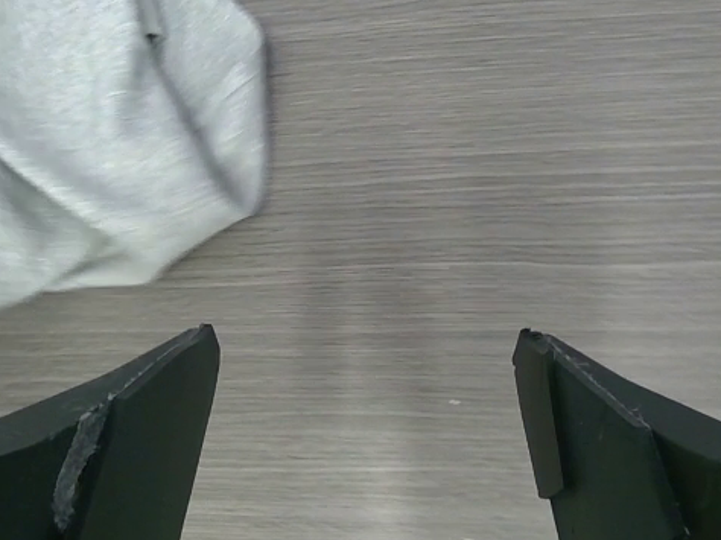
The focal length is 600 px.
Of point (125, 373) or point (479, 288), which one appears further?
point (479, 288)

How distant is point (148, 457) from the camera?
109mm

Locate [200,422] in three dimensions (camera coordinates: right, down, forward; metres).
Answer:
(-0.037, 0.035, 0.137)

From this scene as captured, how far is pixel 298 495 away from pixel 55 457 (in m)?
0.225

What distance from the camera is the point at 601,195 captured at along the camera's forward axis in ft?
0.934

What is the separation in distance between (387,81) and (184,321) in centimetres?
16.1

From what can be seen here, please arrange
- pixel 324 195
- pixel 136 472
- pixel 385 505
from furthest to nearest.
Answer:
1. pixel 324 195
2. pixel 385 505
3. pixel 136 472

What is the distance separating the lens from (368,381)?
0.289 m

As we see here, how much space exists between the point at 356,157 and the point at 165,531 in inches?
8.63

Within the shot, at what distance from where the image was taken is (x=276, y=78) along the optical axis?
0.315m

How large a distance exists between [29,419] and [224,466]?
21.7cm

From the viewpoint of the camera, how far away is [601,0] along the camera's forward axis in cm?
29.7

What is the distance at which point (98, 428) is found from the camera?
0.296ft

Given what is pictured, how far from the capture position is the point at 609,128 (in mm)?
288

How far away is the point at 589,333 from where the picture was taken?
0.277 meters

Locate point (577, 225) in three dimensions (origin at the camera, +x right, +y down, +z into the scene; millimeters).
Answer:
(105, -21, 284)

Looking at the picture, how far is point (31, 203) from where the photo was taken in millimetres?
312

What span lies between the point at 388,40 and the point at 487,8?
0.053 metres

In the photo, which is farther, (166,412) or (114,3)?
(114,3)

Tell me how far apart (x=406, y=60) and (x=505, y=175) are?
0.260 ft

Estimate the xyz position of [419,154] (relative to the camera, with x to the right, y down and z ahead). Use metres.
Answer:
(0.030, -0.058, 0.299)

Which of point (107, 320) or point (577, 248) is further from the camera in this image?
point (107, 320)

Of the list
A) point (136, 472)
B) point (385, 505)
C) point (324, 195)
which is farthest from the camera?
point (324, 195)
